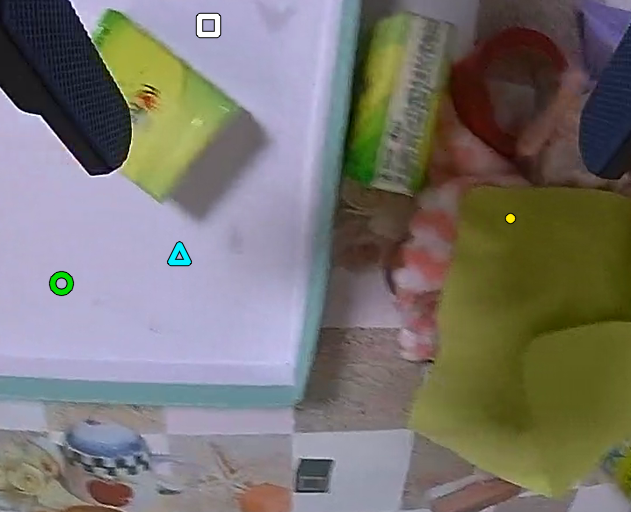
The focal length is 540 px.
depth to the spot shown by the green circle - 22.8cm.
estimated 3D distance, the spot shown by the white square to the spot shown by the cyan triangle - 9.8cm.
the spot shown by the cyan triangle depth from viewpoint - 23.1cm.
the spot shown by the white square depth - 20.3cm.
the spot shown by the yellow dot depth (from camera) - 19.5cm.
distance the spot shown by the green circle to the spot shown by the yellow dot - 19.4cm.
